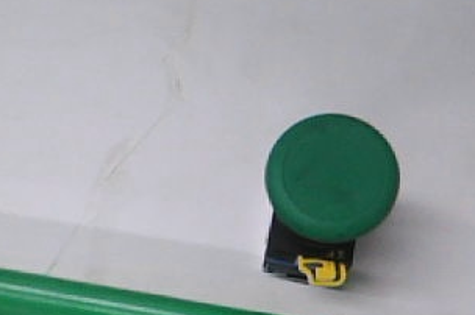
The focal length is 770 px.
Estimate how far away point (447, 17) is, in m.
0.32
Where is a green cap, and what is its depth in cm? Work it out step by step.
Location: (332, 175)
Endpoints: (274, 206), (390, 148)
Apparent size = √((390 − 274)² + (206 − 148)²) = 130 px
Real size ≈ 3.8 cm
Distance from the camera = focal length × real size / apparent size = 770 × 3.8 / 130 = 22.5 cm
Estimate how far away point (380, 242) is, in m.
0.30
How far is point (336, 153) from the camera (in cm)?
22.8
